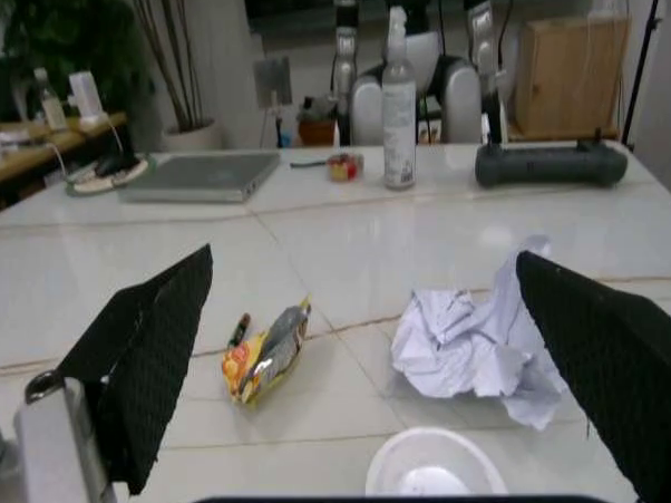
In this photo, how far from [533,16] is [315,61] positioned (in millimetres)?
1279

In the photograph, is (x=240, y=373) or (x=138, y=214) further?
(x=138, y=214)

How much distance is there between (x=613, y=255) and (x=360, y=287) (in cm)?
30.8

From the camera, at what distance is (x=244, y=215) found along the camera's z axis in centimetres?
64.0

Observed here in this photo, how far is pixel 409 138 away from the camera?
60.8 cm

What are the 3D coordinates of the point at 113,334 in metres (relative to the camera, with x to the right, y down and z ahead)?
(-0.049, 0.014, 0.078)

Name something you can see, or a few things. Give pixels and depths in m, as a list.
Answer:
- pen (239, 327): 0.405 m
- small white plate (435, 474): 0.265 m
- yellow wrapper (265, 361): 0.308 m
- crumpled white tissue (476, 341): 0.329 m

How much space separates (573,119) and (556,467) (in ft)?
6.512

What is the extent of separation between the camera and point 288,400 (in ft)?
1.112

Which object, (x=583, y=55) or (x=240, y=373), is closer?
(x=240, y=373)

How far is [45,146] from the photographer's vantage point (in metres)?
1.353

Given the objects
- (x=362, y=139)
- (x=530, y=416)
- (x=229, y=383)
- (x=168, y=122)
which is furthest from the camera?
(x=168, y=122)

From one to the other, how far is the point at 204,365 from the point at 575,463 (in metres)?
0.342

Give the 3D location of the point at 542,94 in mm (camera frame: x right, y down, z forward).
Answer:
(1037, -592, 1824)

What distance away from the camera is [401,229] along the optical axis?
548mm

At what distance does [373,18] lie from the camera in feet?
6.908

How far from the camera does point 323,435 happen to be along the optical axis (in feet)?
1.013

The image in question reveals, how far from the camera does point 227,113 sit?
8.941ft
